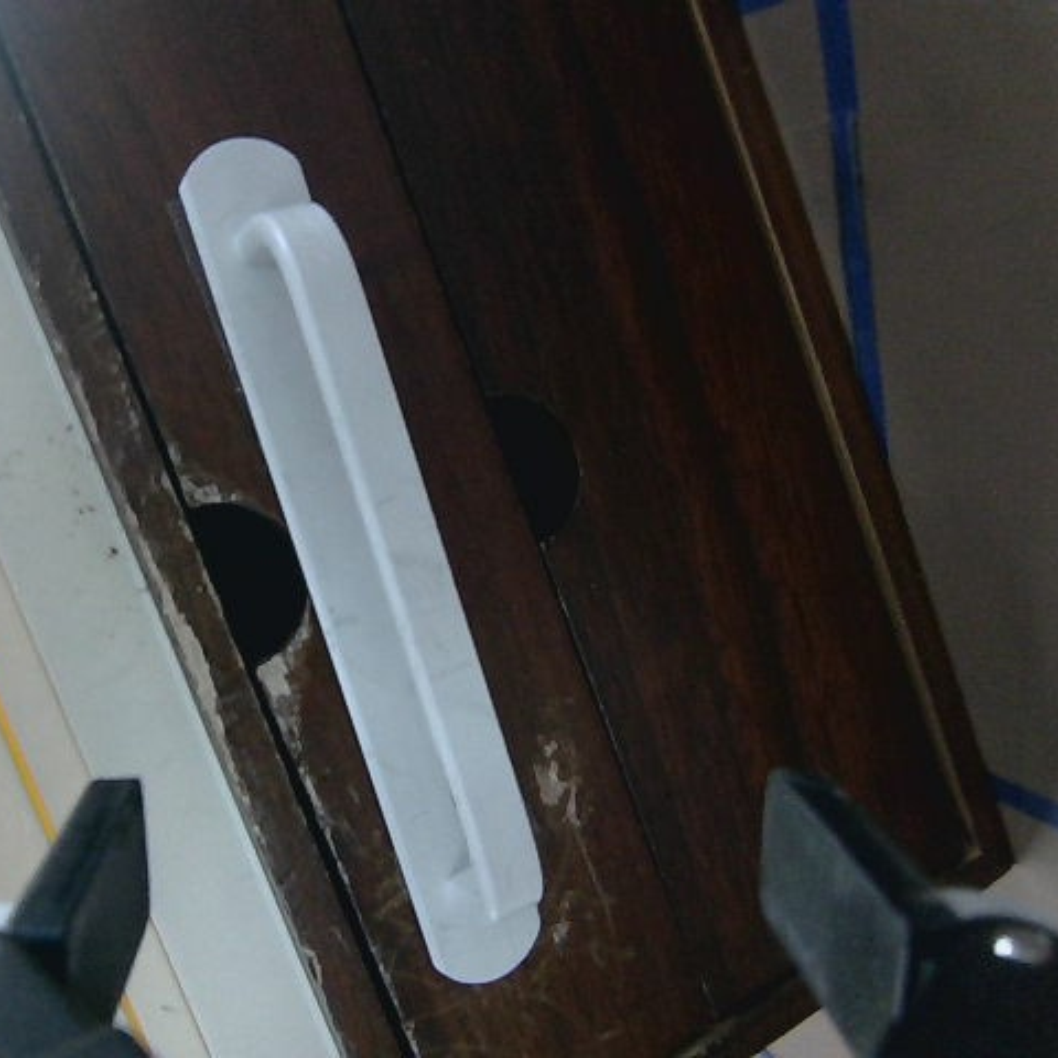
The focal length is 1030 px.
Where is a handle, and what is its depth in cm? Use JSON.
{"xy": [285, 285], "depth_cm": 22.8}
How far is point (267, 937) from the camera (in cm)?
24.3
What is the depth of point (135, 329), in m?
0.229
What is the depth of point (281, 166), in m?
0.238
